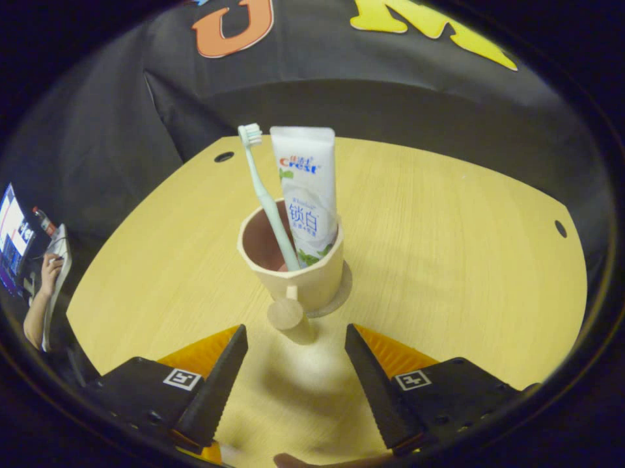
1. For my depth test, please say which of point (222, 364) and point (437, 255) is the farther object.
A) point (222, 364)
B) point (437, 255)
B
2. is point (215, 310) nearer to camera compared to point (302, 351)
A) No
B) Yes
A
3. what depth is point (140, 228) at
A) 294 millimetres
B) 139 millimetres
A
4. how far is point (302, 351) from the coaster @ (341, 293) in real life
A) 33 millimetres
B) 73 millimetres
B
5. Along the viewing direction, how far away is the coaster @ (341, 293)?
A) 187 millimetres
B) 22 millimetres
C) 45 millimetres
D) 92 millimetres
A
